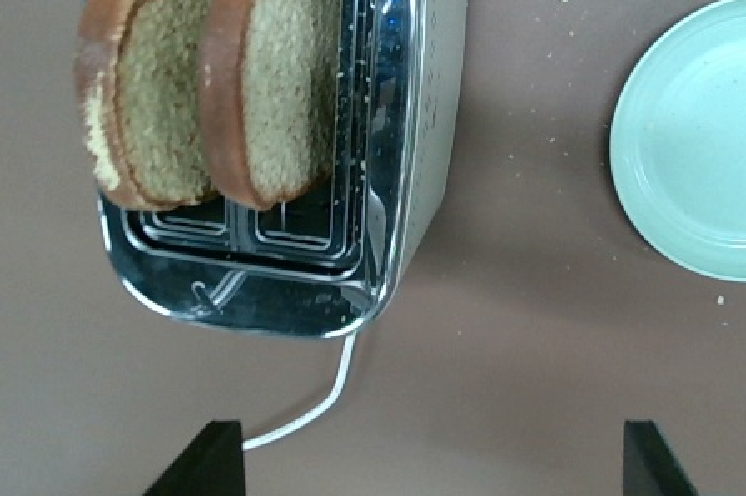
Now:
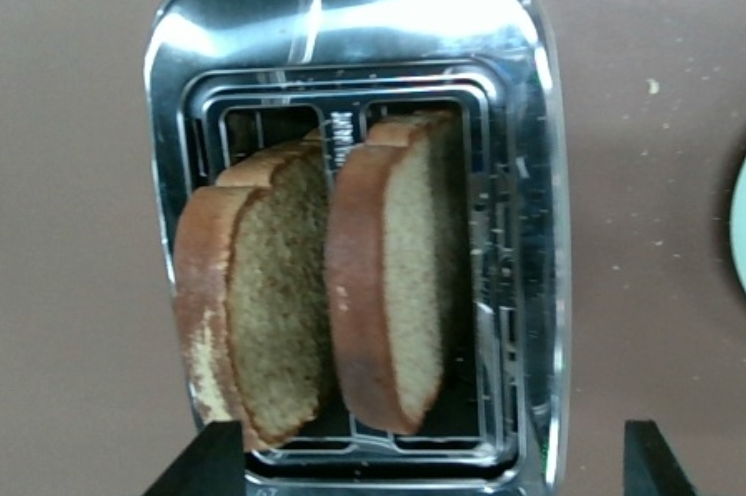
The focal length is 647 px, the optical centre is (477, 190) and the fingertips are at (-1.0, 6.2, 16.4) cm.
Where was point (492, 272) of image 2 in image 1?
[351, 95]
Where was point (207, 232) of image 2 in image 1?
[108, 8]
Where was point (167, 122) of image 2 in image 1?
out of view
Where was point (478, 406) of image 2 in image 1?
[330, 213]
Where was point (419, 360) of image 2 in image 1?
[278, 154]
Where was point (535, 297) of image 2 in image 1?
[384, 120]
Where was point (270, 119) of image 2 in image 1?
out of view
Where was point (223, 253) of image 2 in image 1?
[119, 27]
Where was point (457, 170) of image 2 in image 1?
[337, 8]
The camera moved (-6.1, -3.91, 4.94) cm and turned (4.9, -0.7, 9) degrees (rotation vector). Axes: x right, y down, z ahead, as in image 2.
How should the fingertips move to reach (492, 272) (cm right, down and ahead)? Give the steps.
In image 1: (351, 95)
Lens distortion: small
With the camera's turn undone = (351, 95) rotated by (-4.9, 0.7, -9) degrees = (351, 171)
Shift in x = 351 − 492 = -141 px
Pixels from centre = 351 − 477 = -126 px
Depth = (focal length × move right − pixels from centre × move ahead) ÷ shift = (647 × (-6.1) − (-126) × 4.94) ÷ (-141) = (-3946.7 − (-622.44)) ÷ (-141) = -3324.26 ÷ (-141) = 23.6 cm
Right of the camera = (x − centre x) × depth ÷ focal length = (492 − 477) × 23.6 ÷ 647 = 0.5 cm
Down from the camera = (y − centre y) × depth ÷ focal length = (272 − 190) × 23.6 ÷ 647 = 3.0 cm
Offset = (right, down, depth) − fingertips = (0.5, 3.0, 23.6) − (-1.0, 6.2, 16.4) = (1.5, -3.2, 7.2) cm
Is that point where the fingertips would close? no
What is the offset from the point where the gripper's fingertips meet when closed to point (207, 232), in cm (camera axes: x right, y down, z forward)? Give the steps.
In image 1: (108, 8)
Lens distortion: small
With the camera's turn undone = (108, 8) rotated by (-4.9, 0.7, -9) degrees = (105, 125)
Shift in y = 125 − 232 = -107 px
Pixels from centre = 125 − 190 = -65 px
Depth = (focal length × move down − pixels from centre × move ahead) ÷ shift = (647 × (-3.91) − (-65) × 4.94) ÷ (-107) = (-2529.77 − (-321.1)) ÷ (-107) = -2208.67 ÷ (-107) = 20.6 cm
Right of the camera = (x − centre x) × depth ÷ focal length = (207 − 477) × 20.6 ÷ 647 = -8.6 cm
Down from the camera = (y − centre y) × depth ÷ focal length = (232 − 190) × 20.6 ÷ 647 = 1.3 cm
Offset = (right, down, depth) − fingertips = (-8.6, 1.3, 20.6) − (-1.0, 6.2, 16.4) = (-7.6, -4.9, 4.2) cm
Is that point where the fingertips would close? no
